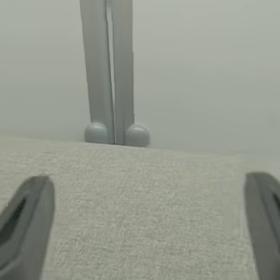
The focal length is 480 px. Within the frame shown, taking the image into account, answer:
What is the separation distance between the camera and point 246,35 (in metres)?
0.675

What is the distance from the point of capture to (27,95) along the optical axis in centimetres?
78.3

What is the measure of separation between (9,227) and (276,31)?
2.077 ft

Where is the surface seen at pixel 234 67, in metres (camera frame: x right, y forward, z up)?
(0.137, 0.699, 0.105)

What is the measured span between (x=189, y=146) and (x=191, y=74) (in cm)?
12.2

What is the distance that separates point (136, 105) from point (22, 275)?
2.219ft

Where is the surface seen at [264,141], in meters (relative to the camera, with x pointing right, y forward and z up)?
(0.194, 0.743, -0.004)

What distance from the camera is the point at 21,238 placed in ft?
0.290

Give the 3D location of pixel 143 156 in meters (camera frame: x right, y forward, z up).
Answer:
(0.003, 0.419, -0.016)

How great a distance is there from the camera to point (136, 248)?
293 millimetres

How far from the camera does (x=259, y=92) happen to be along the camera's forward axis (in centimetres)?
70.8

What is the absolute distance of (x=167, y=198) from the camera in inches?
13.71

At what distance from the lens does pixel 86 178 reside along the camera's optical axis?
14.82 inches

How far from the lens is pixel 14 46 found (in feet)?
2.456

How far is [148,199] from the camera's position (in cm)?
34.8
